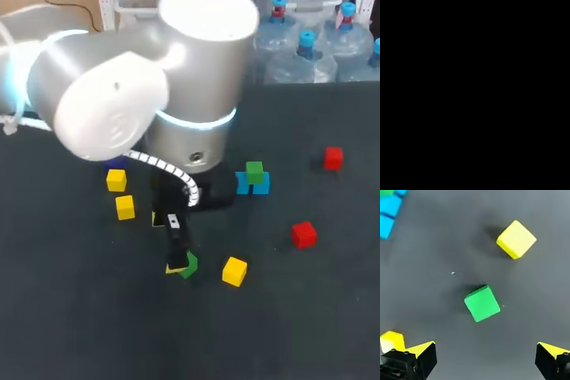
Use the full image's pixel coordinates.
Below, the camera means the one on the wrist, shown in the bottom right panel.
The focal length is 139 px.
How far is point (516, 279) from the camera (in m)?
0.172
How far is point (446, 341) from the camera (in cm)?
18.7
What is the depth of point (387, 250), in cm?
16.5
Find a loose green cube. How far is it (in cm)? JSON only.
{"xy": [482, 302], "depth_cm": 14.7}
